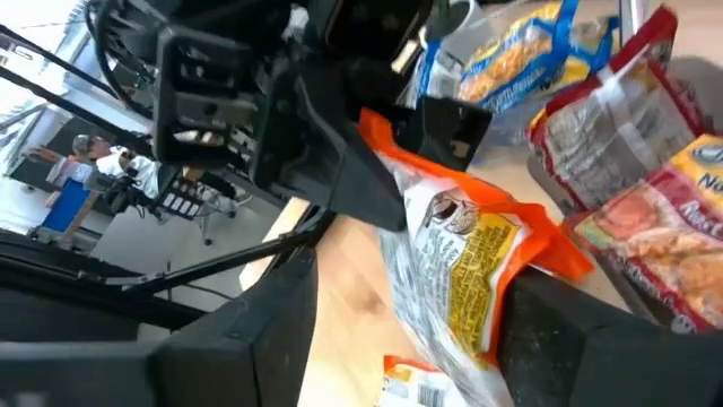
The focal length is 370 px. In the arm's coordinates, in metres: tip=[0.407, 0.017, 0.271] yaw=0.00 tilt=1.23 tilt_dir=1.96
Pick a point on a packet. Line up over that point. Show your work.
Packet: pixel (653, 230)
Going straight down, the gripper lands at: (408, 269)
Offset right in the picture ≈ 0.050 m
Offset up in the picture ≈ 0.090 m
Picture right, in the arm's axes = (cos(yaw), sin(yaw)) = (cos(0.00), sin(0.00)) = (1.000, 0.000)
Picture up, in the arm's axes = (-sin(yaw), cos(yaw)) = (0.000, 1.000)
Move = offset right × picture right + offset up × picture up = 0.050 × (1.000, 0.000) + 0.090 × (0.000, 1.000) = (0.050, 0.090) m
New position = tip + move = (0.407, 0.017) + (0.050, 0.090) = (0.457, 0.107) m
Length of the move = √(0.050² + 0.090²) = 0.103 m
Lined up to begin with (within 0.02 m)? 0.103 ≥ 0.02, so no
